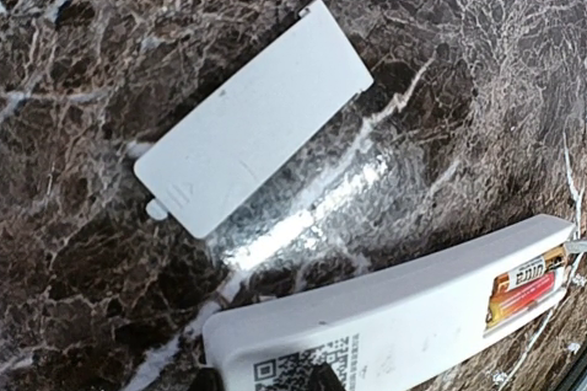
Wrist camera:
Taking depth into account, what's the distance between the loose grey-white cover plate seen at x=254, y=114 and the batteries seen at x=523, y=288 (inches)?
5
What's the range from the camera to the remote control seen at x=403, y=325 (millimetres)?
102
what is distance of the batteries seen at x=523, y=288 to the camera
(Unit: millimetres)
125
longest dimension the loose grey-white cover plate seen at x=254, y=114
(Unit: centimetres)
6
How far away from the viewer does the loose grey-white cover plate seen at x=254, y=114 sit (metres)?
0.10
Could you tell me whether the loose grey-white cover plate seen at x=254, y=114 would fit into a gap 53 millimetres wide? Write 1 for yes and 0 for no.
1
